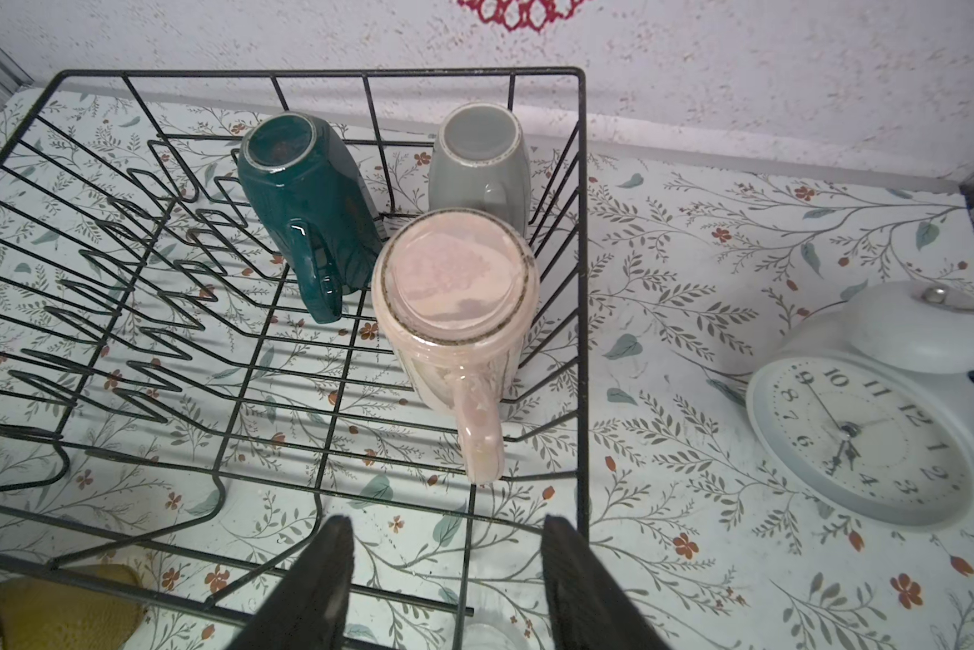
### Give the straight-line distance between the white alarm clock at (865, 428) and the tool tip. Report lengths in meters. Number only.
0.259

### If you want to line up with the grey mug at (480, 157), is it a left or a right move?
right

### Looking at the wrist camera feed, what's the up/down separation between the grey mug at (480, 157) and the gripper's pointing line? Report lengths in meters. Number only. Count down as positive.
-0.072

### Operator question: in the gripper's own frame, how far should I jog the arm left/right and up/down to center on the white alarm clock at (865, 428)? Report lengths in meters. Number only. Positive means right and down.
0.232, 0.052

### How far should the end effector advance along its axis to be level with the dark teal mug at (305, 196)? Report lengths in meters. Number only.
0.184

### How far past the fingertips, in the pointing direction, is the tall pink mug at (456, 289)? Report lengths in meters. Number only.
0.107

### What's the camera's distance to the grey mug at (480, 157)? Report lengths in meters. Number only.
0.234

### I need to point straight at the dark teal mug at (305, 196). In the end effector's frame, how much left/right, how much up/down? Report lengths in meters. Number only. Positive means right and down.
-0.092, -0.051

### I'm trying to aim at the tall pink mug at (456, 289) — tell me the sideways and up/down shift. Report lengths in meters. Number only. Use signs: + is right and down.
0.003, -0.023

